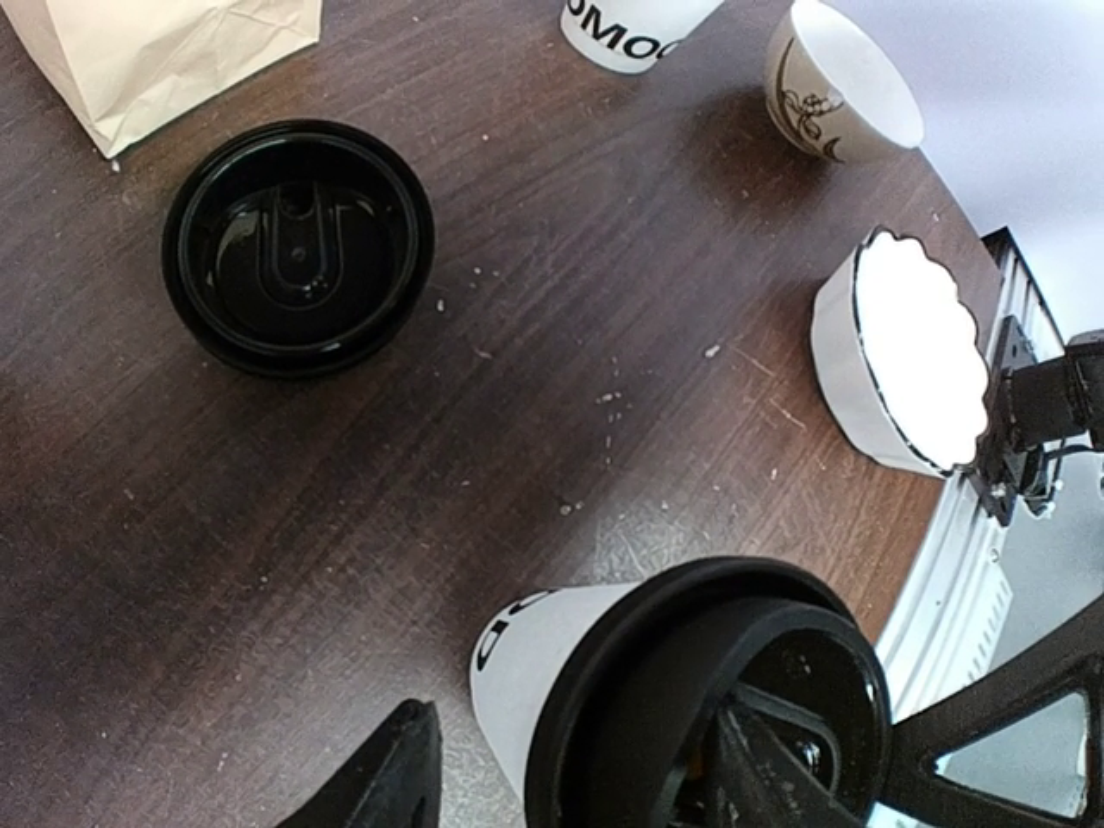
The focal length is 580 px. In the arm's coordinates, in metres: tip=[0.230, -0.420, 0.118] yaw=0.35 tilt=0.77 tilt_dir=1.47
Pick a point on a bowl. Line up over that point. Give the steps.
Bowl: at (846, 78)
Going straight down, the gripper lands at: (573, 731)
Offset right in the picture ≈ 0.222 m
Offset up in the picture ≈ 0.337 m
Picture right, in the arm's axes = (cos(yaw), sin(yaw)) = (cos(0.35), sin(0.35)) = (0.939, 0.343)
Picture up, in the arm's axes = (-sin(yaw), cos(yaw)) = (-0.343, 0.939)
Move = offset right · picture right + offset up · picture up = 0.222 · (0.939, 0.343) + 0.337 · (-0.343, 0.939) = (0.093, 0.393) m
Goal = tip + move = (0.230, -0.420) + (0.093, 0.393) = (0.323, -0.027) m
Distance to move = √(0.093² + 0.393²) = 0.404 m
Lined up already (within 0.02 m)? 0.404 ≥ 0.02, so no
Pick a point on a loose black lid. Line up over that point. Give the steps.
Loose black lid: at (297, 245)
Going straight down, the gripper lands at: (573, 731)
Offset right in the picture ≈ -0.066 m
Offset up in the picture ≈ 0.133 m
Picture right, in the arm's axes = (cos(yaw), sin(yaw)) = (cos(0.35), sin(0.35)) = (0.939, 0.343)
Picture up, in the arm's axes = (-sin(yaw), cos(yaw)) = (-0.343, 0.939)
Move = offset right · picture right + offset up · picture up = -0.066 · (0.939, 0.343) + 0.133 · (-0.343, 0.939) = (-0.108, 0.102) m
Goal = tip + move = (0.230, -0.420) + (-0.108, 0.102) = (0.122, -0.318) m
Distance to move = √((-0.108)² + 0.102²) = 0.149 m
Lined up already (within 0.02 m)? 0.149 ≥ 0.02, so no
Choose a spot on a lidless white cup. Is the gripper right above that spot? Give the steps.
Lidless white cup: at (630, 28)
Going straight down, the gripper lands at: (573, 731)
Offset right in the picture ≈ 0.057 m
Offset up in the picture ≈ 0.285 m
Picture right, in the arm's axes = (cos(yaw), sin(yaw)) = (cos(0.35), sin(0.35)) = (0.939, 0.343)
Picture up, in the arm's axes = (-sin(yaw), cos(yaw)) = (-0.343, 0.939)
Move = offset right · picture right + offset up · picture up = 0.057 · (0.939, 0.343) + 0.285 · (-0.343, 0.939) = (-0.044, 0.287) m
Goal = tip + move = (0.230, -0.420) + (-0.044, 0.287) = (0.186, -0.133) m
Distance to move = √((-0.044)² + 0.287²) = 0.290 m
Lined up (within 0.02 m)? 0.290 ≥ 0.02, so no
